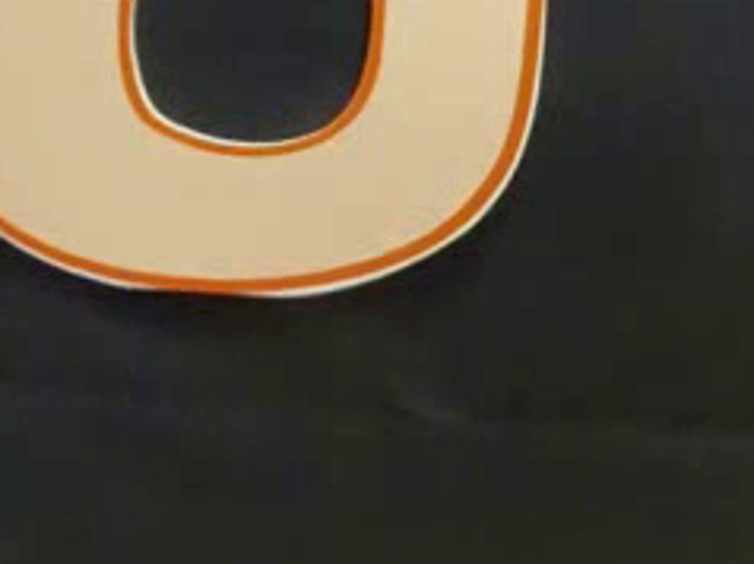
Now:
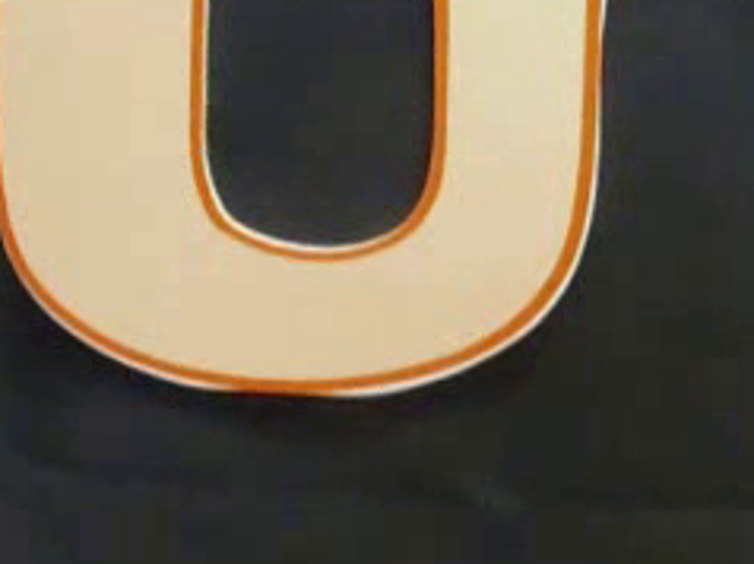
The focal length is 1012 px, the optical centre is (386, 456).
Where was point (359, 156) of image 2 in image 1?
[296, 53]
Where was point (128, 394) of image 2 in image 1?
[51, 297]
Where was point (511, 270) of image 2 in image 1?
[449, 167]
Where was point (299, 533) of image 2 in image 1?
[224, 445]
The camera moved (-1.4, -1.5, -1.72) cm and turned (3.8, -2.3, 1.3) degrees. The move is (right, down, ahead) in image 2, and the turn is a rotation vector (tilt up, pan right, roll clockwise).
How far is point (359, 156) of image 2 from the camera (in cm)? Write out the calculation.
In image 1: (296, 53)
Lens distortion: too large to triangulate
Depth ≈ 39.9 cm
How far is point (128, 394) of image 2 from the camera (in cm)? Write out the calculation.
In image 1: (51, 297)
Lens distortion: too large to triangulate
Depth ≈ 44.3 cm
